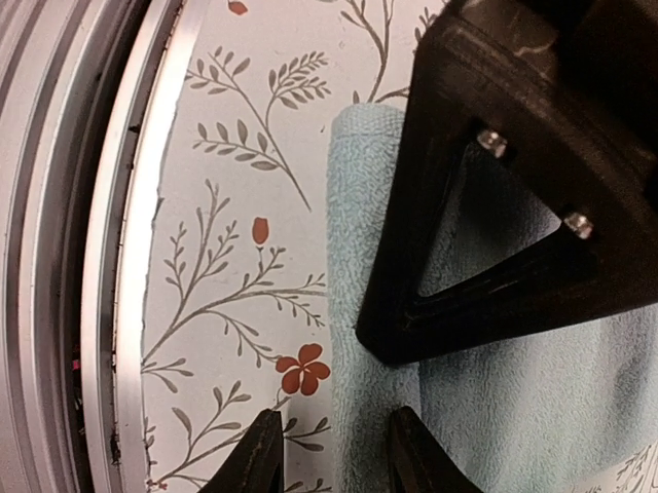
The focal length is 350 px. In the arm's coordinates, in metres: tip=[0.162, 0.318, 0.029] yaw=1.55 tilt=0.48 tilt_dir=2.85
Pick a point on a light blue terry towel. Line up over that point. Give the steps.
Light blue terry towel: pixel (533, 413)
Where the gripper would land: (331, 412)
Gap right in the image: about 0.083 m
Gap up in the image: about -0.018 m
Image right, in the arm's axes = (cos(yaw), sin(yaw)) = (cos(1.55), sin(1.55)) = (0.021, 1.000)
Image up, in the arm's axes = (-sin(yaw), cos(yaw)) = (-1.000, 0.021)
Move = gap right * image right + gap up * image up = 0.083 * (0.021, 1.000) + (-0.018) * (-1.000, 0.021) = (0.020, 0.083) m
Target = tip + move = (0.162, 0.318) + (0.020, 0.083) = (0.182, 0.401) m
Distance to move = sqrt(0.020^2 + 0.083^2) = 0.085 m
Lined up to begin with (within 0.02 m)? 0.085 >= 0.02, so no
